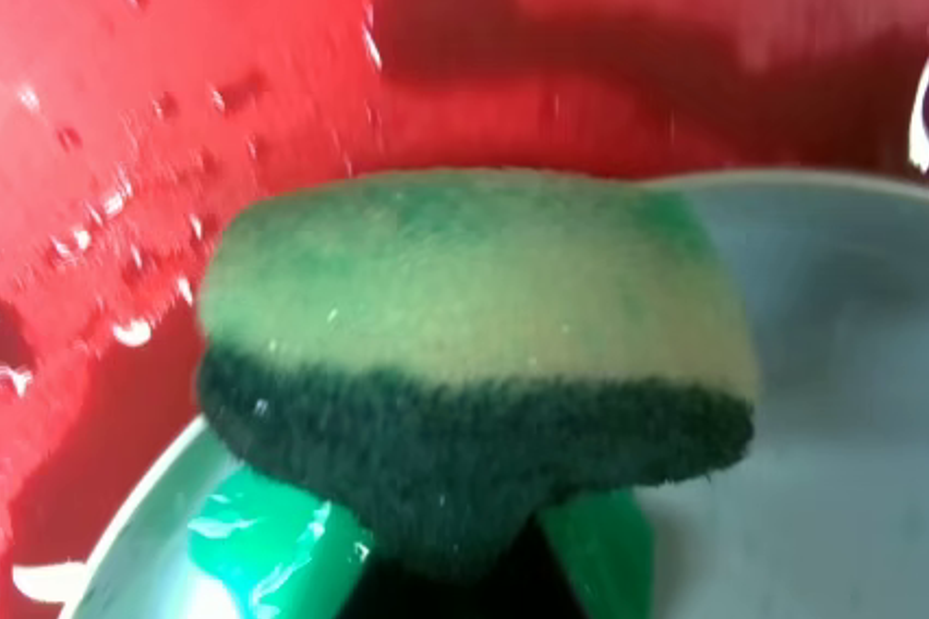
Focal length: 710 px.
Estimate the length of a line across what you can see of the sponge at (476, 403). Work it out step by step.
True size ≈ 4.3 cm
Opposite edges: (476, 171), (476, 578)
Size in pixels = 578 − 171 = 407 px
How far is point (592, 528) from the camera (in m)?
0.101
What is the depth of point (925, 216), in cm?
10.3
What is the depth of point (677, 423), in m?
0.072
